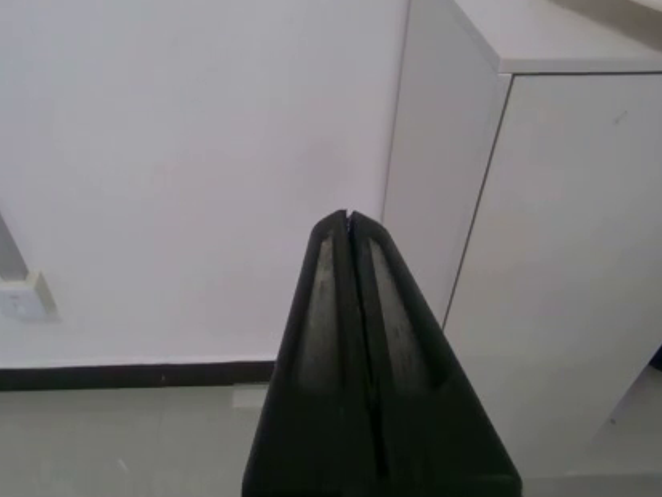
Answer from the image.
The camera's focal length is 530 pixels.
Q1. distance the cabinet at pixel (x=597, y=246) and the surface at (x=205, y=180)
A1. They're about 47.8 cm apart.

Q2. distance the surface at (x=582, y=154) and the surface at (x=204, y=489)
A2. They're about 79.7 cm apart.

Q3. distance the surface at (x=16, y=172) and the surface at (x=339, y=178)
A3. They're about 42.6 cm apart.

